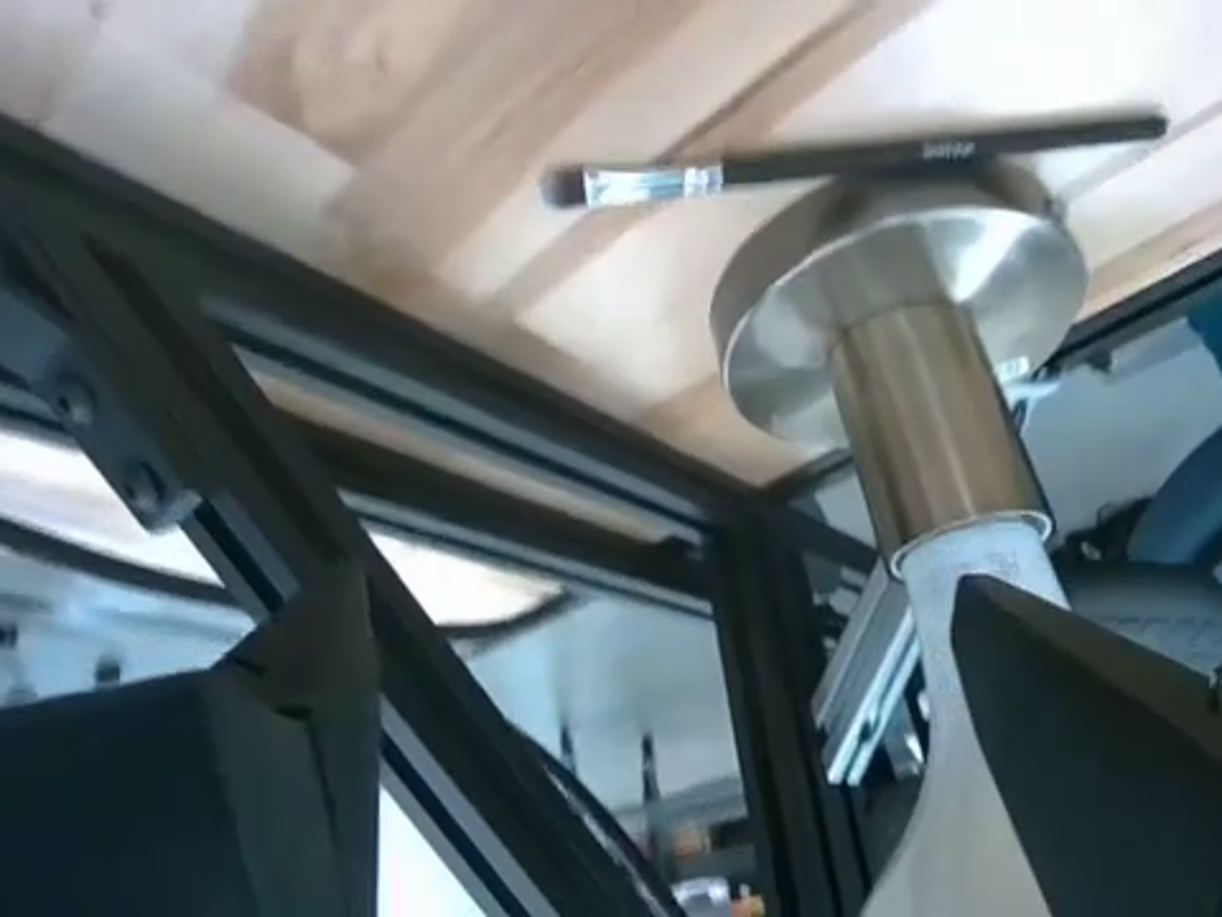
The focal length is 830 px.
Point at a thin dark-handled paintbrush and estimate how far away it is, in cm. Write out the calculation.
Location: (869, 164)
Edge pixels: (540, 191), (1166, 129)
Size in the image = √((1166 − 540)² + (191 − 129)²) = 629 px
Real size ≈ 14.5 cm
Depth = focal length × real size ÷ size in the image = 830 × 14.5 ÷ 629 = 19.1 cm
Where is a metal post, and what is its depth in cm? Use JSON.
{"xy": [933, 472], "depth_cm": 19.1}
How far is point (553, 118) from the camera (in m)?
0.165
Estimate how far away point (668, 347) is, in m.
0.234
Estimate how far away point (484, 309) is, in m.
0.209
